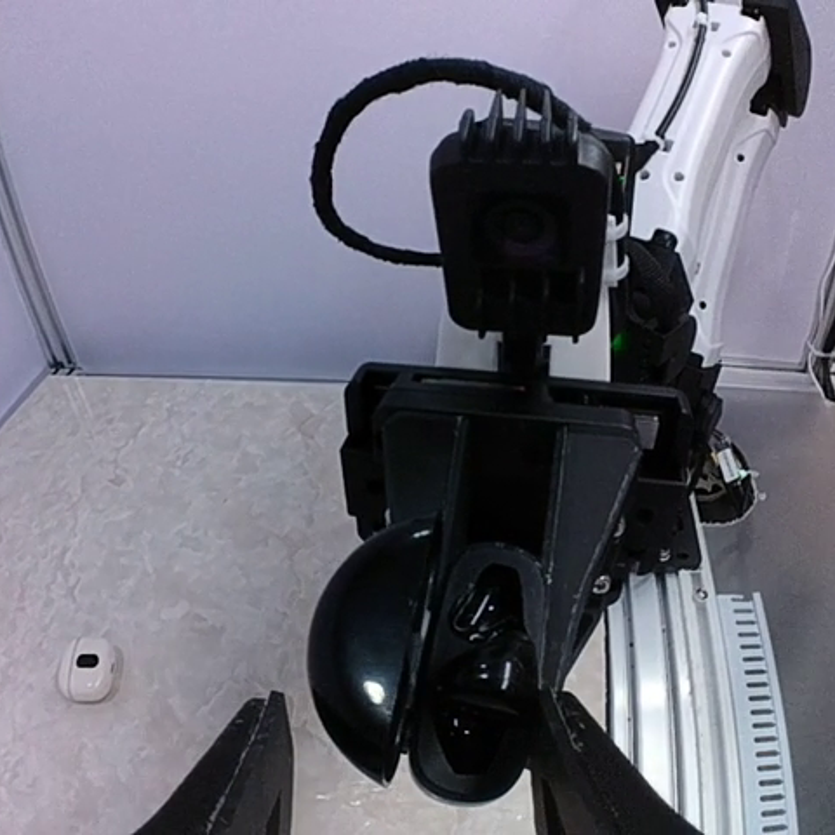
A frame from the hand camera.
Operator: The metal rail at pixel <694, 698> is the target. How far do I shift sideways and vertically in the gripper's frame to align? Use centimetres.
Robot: 20.1 centimetres to the right, 24.2 centimetres down
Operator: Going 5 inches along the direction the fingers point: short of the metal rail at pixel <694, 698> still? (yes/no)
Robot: yes
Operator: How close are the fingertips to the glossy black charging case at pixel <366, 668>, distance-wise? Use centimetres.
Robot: 1.7 centimetres
